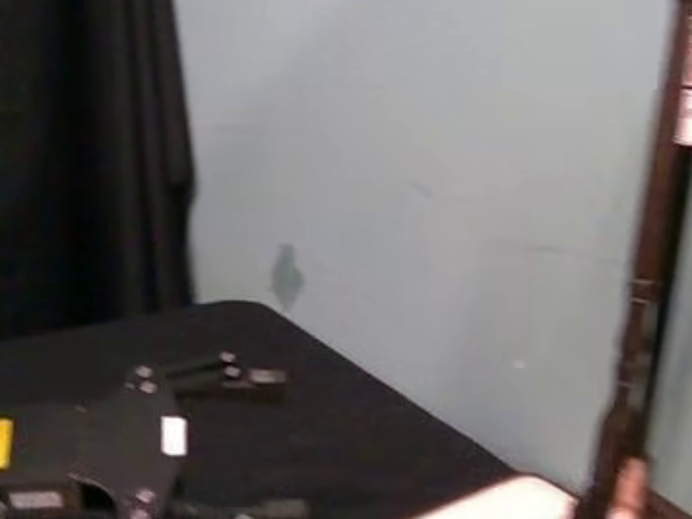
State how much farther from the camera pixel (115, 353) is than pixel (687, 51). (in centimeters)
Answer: Pixel (115, 353) sits 46.6 cm further back.
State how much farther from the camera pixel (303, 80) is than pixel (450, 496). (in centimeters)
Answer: Pixel (303, 80) sits 22.1 cm further back.
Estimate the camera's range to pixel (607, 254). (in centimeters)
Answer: Maybe 47.3 cm.
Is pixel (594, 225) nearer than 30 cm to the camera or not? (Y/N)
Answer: N.
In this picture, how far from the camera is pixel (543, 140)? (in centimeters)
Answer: Around 50.4 cm.
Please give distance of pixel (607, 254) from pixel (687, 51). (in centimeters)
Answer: Close to 20.9 cm.
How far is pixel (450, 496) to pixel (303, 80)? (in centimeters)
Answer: Roughly 41.7 cm in a straight line.
